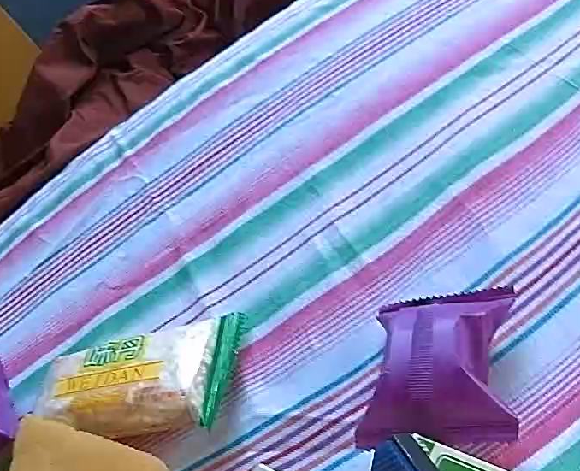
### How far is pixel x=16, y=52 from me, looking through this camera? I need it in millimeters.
738 millimeters, roughly.

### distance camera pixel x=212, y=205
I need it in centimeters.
About 29.5 centimeters from the camera.

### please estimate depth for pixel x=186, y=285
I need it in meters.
0.269 meters from the camera.

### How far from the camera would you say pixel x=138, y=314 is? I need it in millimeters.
Somewhere near 270 millimeters.

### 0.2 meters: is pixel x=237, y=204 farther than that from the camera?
Yep

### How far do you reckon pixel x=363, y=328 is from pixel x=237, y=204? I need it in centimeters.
Approximately 10.7 centimeters.

